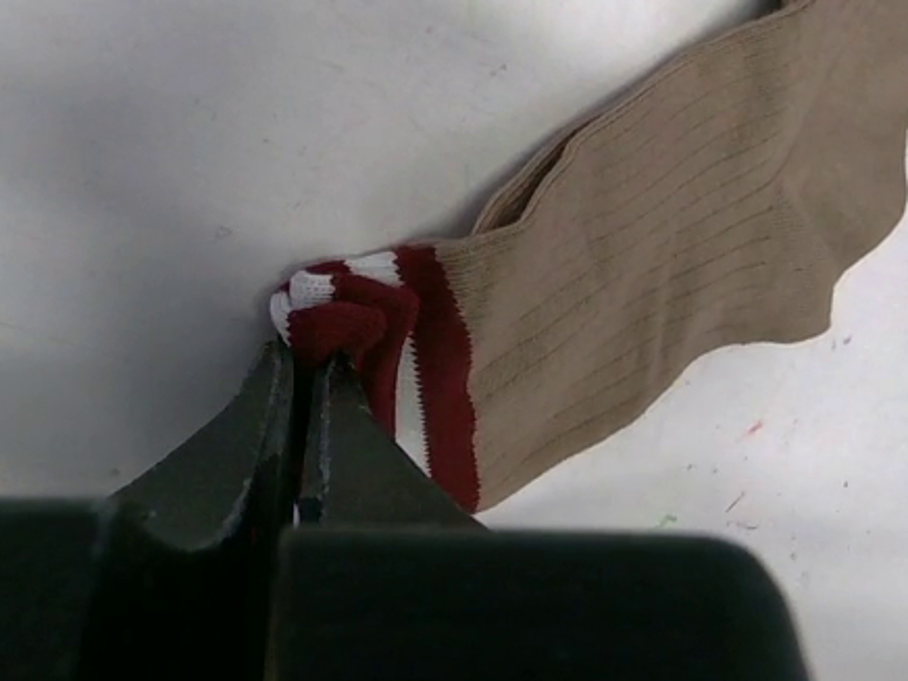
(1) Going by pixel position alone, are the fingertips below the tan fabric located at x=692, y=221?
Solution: yes
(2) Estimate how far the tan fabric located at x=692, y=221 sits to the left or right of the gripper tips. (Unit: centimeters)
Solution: 8.7 cm right
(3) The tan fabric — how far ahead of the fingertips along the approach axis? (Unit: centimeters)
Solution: 5.0 cm
